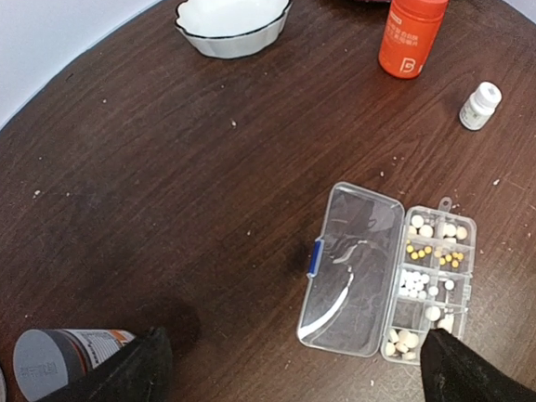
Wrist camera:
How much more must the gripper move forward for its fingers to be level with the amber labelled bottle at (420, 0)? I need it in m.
~0.212 m
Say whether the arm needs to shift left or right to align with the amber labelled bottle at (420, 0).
right
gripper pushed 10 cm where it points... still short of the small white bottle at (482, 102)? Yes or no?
yes
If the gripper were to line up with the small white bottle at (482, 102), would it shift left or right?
right
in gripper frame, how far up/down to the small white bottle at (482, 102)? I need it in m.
up 0.056 m
